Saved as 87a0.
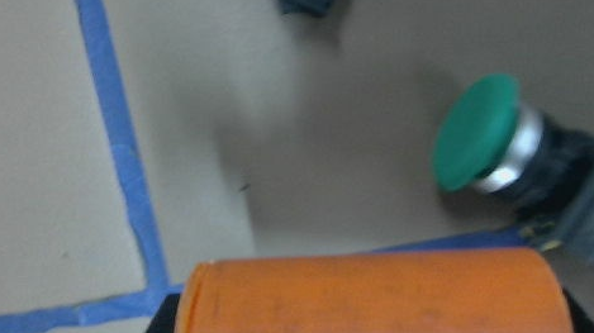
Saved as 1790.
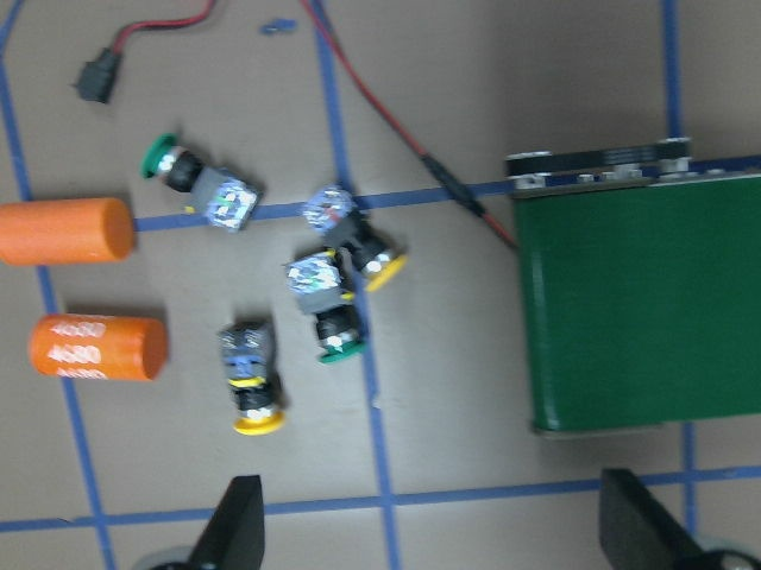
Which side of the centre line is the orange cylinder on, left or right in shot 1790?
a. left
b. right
a
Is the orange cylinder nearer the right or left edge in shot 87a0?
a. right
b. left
a
